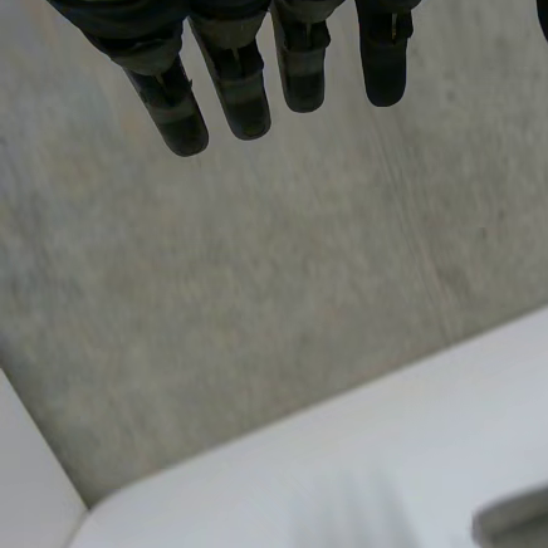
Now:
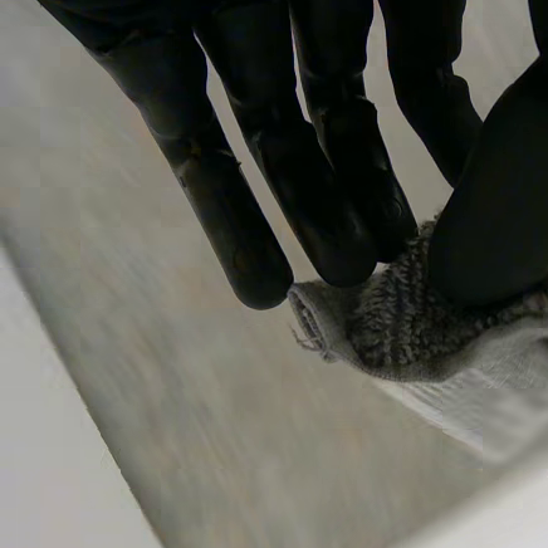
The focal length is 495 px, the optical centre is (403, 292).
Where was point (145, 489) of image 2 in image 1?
[9, 355]
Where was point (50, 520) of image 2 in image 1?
out of view
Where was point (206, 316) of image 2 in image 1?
[80, 197]
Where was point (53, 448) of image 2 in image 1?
out of view
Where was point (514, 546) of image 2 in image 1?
[345, 440]
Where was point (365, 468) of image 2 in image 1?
[230, 360]
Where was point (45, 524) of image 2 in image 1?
out of view
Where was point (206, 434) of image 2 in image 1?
[75, 311]
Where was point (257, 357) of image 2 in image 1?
[131, 246]
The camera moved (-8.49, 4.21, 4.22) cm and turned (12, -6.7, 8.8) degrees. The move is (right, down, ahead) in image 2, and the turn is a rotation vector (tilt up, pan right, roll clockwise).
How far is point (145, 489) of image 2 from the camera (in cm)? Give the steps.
Same point in image 1: (9, 355)
Lens distortion: small
Without the rotation = (9, 355) rotated by (-12, 6.7, -8.8) degrees = (97, 510)
Disparity in x = 97 - 145 = -48 px
Pixels from centre = 97 - 403 = -306 px
Depth = (focal length × move right - pixels from centre × move ahead) / disparity = (495 × (-8.49) - (-306) × 4.22) / (-48) = (-4202.55 - (-1291.32)) / (-48) = -2911.23 / (-48) = 60.7 cm
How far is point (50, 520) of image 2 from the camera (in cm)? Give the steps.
Same point in image 1: out of view, so can't triangulate
Depth ≈ 56.0 cm
